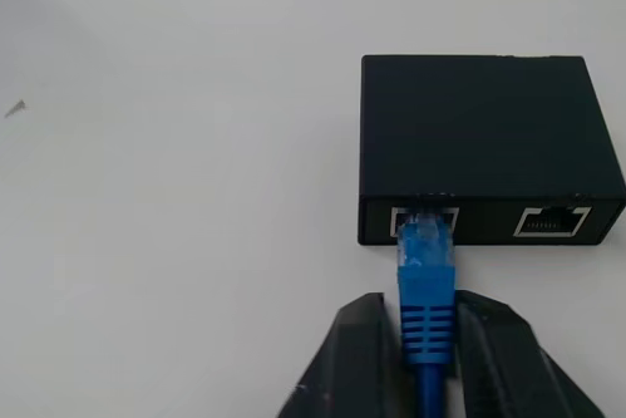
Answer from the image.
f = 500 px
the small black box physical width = 2.2 in
